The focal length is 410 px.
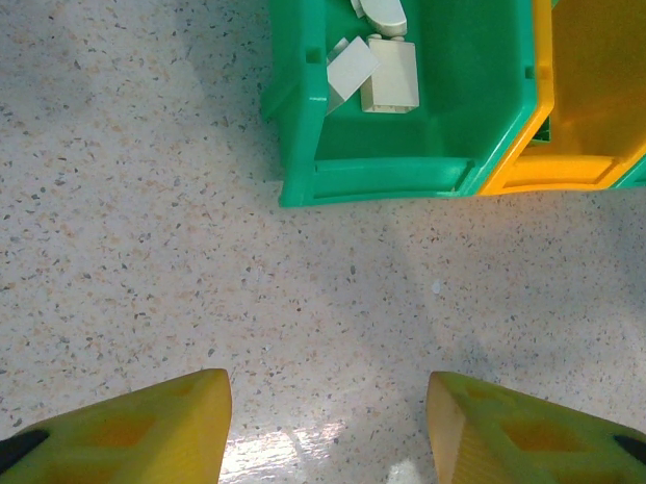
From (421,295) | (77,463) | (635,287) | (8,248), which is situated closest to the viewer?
(77,463)

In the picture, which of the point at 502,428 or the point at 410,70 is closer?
the point at 502,428

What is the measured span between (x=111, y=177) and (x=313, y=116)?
0.110 meters

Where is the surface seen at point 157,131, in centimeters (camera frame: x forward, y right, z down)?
(20.9, -8.6, -5.7)

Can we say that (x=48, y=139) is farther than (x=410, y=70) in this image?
No

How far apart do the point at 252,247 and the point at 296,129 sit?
82 mm

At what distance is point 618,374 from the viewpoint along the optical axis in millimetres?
342

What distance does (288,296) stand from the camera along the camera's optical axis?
235 mm

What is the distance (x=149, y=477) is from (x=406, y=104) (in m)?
0.231

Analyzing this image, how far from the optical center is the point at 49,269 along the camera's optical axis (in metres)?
0.192

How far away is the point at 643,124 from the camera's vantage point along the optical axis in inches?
10.13

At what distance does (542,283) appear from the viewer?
12.16 inches

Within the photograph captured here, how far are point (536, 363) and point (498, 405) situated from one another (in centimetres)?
27.7

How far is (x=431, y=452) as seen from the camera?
0.896ft

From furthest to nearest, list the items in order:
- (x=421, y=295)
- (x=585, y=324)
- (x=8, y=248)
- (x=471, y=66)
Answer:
(x=585, y=324)
(x=421, y=295)
(x=471, y=66)
(x=8, y=248)

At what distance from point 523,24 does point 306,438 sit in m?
0.251

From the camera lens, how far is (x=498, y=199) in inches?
11.52

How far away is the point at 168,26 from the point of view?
21.0cm

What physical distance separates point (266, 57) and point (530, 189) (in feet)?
0.598

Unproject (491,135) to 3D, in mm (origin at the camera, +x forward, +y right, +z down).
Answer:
(215, 90, -56)

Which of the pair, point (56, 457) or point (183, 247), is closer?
point (56, 457)

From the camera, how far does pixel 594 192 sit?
0.329 meters

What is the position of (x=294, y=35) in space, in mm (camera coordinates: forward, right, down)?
(162, -11, -82)
